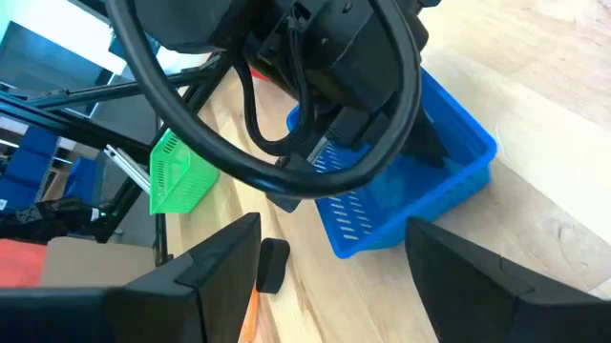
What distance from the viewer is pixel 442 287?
0.267 feet

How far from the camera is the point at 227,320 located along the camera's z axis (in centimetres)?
7.3

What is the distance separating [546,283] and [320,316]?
22.4cm

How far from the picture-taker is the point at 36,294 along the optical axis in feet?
0.113

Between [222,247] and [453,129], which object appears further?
[453,129]

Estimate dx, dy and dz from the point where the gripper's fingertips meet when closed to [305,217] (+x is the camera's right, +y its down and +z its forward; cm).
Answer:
(-1.1, 2.6, 20.3)

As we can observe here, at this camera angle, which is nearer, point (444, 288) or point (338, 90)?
point (444, 288)

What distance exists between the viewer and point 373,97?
14.8 cm

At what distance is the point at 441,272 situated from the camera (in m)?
0.082

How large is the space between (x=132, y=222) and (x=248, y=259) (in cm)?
366.4

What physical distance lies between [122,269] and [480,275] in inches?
107.31

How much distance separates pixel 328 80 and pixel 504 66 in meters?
0.159

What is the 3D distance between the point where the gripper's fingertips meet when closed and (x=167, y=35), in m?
0.094

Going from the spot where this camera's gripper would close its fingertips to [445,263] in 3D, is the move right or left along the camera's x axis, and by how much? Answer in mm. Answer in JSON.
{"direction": "right", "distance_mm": 26}

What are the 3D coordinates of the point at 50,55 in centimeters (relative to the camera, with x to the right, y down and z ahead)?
(-322.4, -149.0, 385.2)

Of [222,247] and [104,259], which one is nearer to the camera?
[222,247]

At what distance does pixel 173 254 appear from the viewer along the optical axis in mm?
484

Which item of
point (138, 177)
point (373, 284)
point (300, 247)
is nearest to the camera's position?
point (373, 284)

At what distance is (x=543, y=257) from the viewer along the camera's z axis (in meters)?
0.172

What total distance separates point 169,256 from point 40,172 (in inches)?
145.98

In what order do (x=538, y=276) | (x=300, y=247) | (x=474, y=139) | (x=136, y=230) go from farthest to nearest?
(x=136, y=230)
(x=300, y=247)
(x=474, y=139)
(x=538, y=276)

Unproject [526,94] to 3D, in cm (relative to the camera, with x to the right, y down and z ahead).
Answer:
(14.8, -5.4, 20.7)

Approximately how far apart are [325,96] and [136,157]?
57.5cm

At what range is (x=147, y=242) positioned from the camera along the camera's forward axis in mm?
2790

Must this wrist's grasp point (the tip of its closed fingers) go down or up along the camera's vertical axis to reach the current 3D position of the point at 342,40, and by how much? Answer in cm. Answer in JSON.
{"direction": "up", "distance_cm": 7.6}

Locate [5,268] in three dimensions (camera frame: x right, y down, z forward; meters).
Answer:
(-1.741, 0.545, 1.775)

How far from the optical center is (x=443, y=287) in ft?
0.267
